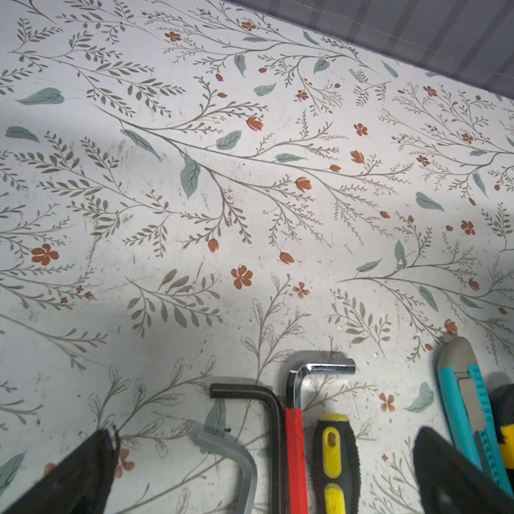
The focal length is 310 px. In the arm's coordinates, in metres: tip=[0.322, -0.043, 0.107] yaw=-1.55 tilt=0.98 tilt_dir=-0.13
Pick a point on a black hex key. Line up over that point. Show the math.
Black hex key: pixel (272, 423)
Going straight down, the gripper lands at: (226, 448)
Gap right in the image ≈ 0.027 m
Gap up in the image ≈ 0.012 m
Image right, in the arm's axes = (cos(yaw), sin(yaw)) = (cos(-1.55), sin(-1.55)) = (0.021, -1.000)
Image up, in the arm's axes = (-sin(yaw), cos(yaw)) = (1.000, 0.021)
Move = gap right × image right + gap up × image up = 0.027 × (0.021, -1.000) + 0.012 × (1.000, 0.021) = (0.013, -0.027) m
New position = tip + move = (0.322, -0.043) + (0.013, -0.027) = (0.335, -0.070) m
Distance to move = √(0.013² + (-0.027)²) = 0.030 m
Lined up to begin with (within 0.02 m)? 0.030 ≥ 0.02, so no
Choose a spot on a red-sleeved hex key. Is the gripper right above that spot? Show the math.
Red-sleeved hex key: pixel (297, 447)
Going straight down, the gripper lands at: (226, 448)
Gap right in the image ≈ 0.041 m
Gap up in the image ≈ 0.000 m
Image right, in the arm's axes = (cos(yaw), sin(yaw)) = (cos(-1.55), sin(-1.55)) = (0.021, -1.000)
Image up, in the arm's axes = (-sin(yaw), cos(yaw)) = (1.000, 0.021)
Move = gap right × image right + gap up × image up = 0.041 × (0.021, -1.000) + 0.000 × (1.000, 0.021) = (0.001, -0.041) m
New position = tip + move = (0.322, -0.043) + (0.001, -0.041) = (0.323, -0.084) m
Distance to move = √(0.001² + (-0.041)²) = 0.041 m
Lined up (within 0.02 m)? 0.041 ≥ 0.02, so no
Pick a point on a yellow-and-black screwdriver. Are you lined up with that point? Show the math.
Yellow-and-black screwdriver: pixel (333, 469)
Going straight down, the gripper lands at: (226, 448)
Gap right in the image ≈ 0.057 m
Gap up in the image ≈ -0.010 m
Image right, in the arm's axes = (cos(yaw), sin(yaw)) = (cos(-1.55), sin(-1.55)) = (0.021, -1.000)
Image up, in the arm's axes = (-sin(yaw), cos(yaw)) = (1.000, 0.021)
Move = gap right × image right + gap up × image up = 0.057 × (0.021, -1.000) + (-0.010) × (1.000, 0.021) = (-0.009, -0.057) m
New position = tip + move = (0.322, -0.043) + (-0.009, -0.057) = (0.313, -0.100) m
Distance to move = √((-0.009)² + (-0.057)²) = 0.058 m
Lined up (within 0.02 m)? 0.058 ≥ 0.02, so no
